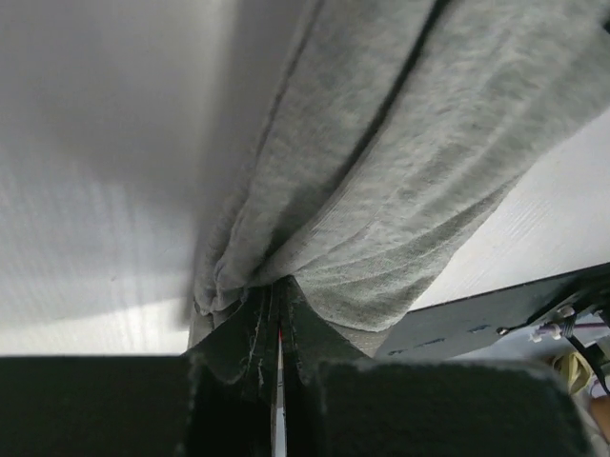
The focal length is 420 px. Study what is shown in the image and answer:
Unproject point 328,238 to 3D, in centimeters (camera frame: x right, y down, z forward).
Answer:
(0.7, 0.3, 13.3)

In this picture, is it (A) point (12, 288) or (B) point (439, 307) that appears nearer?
(A) point (12, 288)

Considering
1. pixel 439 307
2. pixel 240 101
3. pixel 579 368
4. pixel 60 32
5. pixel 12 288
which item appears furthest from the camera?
pixel 579 368

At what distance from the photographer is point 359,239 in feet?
0.47

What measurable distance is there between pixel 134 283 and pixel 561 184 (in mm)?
183

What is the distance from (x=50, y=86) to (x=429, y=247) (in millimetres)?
137

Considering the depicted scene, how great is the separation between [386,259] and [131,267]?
94 mm

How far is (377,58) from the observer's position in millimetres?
99

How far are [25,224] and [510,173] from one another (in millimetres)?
152

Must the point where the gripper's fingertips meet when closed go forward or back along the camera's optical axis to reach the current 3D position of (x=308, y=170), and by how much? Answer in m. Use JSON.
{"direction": "back", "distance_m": 0.032}

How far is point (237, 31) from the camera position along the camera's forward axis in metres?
0.09

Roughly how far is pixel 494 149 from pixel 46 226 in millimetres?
137

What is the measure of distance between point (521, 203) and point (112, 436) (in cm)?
19.7

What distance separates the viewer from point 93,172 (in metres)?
0.10

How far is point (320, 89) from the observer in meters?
0.10

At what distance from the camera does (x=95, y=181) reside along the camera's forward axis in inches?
4.07

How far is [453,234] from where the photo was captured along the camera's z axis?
0.17 m

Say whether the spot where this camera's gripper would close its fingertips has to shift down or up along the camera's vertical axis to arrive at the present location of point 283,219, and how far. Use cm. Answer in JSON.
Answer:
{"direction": "up", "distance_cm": 2.4}

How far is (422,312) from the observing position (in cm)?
26.4

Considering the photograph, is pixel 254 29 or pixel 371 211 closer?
pixel 254 29

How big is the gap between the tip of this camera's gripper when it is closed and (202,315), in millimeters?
35

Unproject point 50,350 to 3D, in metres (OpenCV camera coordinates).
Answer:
(-0.101, 0.048, 0.157)

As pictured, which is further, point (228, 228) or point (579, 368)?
point (579, 368)

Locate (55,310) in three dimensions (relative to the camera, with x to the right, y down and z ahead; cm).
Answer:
(-8.7, 2.9, 13.9)

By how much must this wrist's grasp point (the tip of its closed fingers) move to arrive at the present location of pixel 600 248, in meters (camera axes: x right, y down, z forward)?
(0.205, -0.007, 0.135)

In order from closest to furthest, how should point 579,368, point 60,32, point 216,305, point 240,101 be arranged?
1. point 60,32
2. point 240,101
3. point 216,305
4. point 579,368

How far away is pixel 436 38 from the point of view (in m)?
0.10
